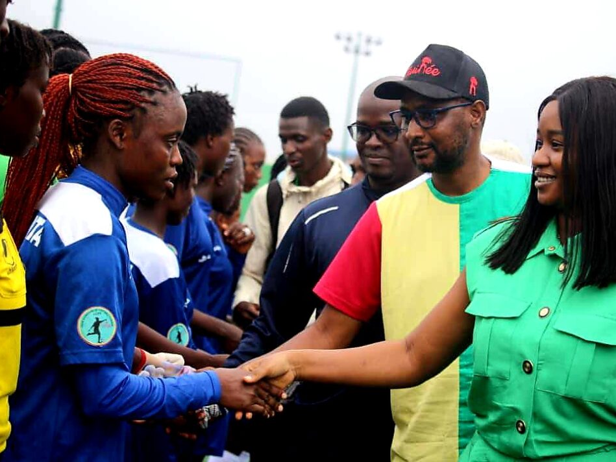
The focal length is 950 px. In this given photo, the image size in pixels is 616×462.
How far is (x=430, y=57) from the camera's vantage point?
14.1 feet

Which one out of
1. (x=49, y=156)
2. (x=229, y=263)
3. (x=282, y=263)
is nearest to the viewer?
(x=49, y=156)

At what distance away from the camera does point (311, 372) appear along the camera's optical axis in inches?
143

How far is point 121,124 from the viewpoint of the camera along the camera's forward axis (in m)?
3.38

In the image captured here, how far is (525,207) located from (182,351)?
2006mm

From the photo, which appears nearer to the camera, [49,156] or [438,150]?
[49,156]

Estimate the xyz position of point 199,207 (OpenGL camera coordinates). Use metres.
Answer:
(-0.72, 0.15, -6.35)

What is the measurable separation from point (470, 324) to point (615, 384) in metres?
0.62

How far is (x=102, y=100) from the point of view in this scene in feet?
11.1

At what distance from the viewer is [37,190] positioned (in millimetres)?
3334

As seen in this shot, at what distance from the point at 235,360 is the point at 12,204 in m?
1.60

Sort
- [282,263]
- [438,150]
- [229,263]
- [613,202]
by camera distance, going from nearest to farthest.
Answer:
[613,202]
[438,150]
[282,263]
[229,263]

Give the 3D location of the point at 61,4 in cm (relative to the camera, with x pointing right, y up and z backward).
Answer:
(-284, 261, -1095)

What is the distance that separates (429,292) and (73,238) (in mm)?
1542

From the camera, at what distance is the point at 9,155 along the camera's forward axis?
9.53ft

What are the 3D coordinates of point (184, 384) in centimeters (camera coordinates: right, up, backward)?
(-44, -54, -335)

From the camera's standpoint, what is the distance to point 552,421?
282cm

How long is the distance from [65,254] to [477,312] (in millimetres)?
1313

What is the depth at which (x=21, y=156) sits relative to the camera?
2.92 m

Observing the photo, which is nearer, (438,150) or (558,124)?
(558,124)

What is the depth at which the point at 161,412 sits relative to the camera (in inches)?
128

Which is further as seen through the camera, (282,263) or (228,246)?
(228,246)

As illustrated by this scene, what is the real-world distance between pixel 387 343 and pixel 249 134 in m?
7.28
